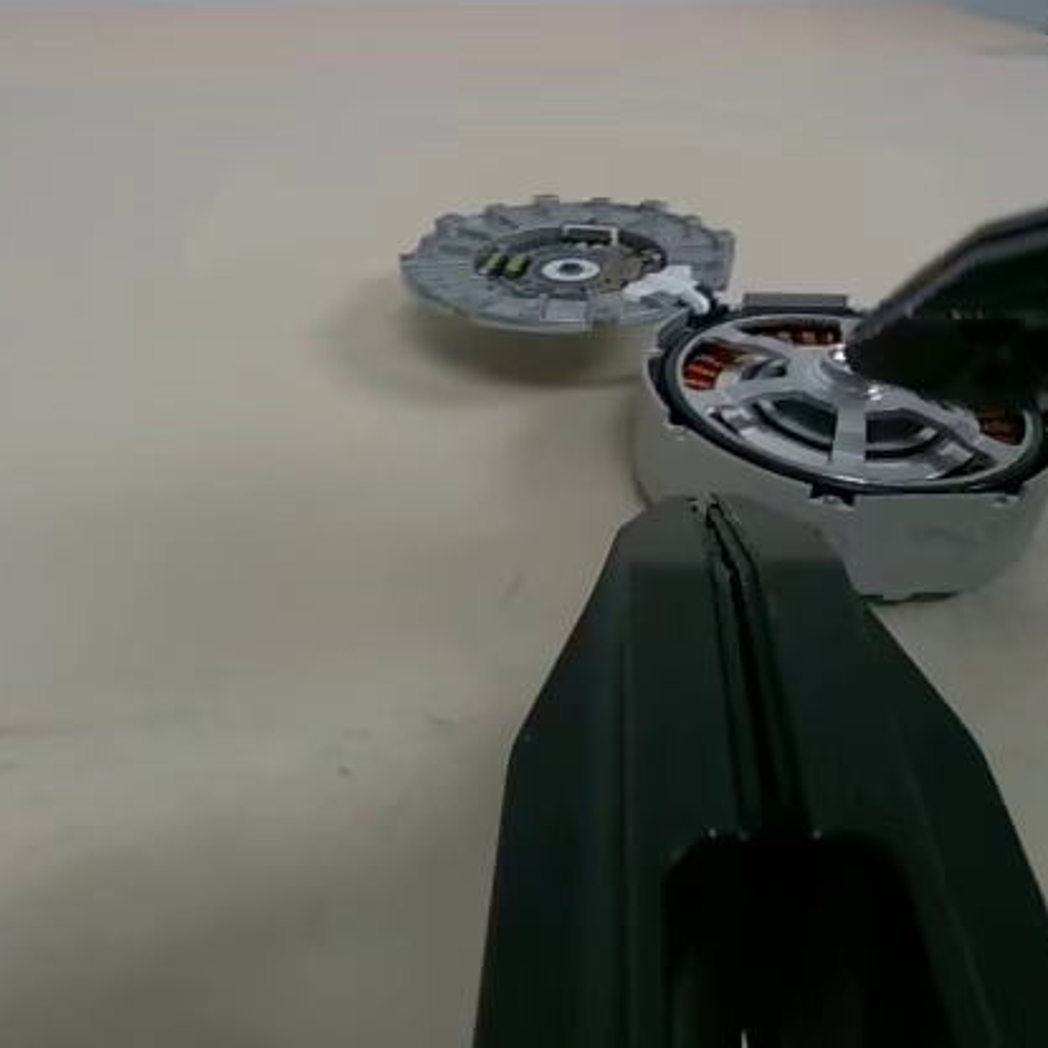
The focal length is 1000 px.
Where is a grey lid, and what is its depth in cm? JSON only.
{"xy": [545, 264], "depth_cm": 28.0}
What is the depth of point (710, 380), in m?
0.223
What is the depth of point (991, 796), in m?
0.065
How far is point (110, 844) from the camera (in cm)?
14.3
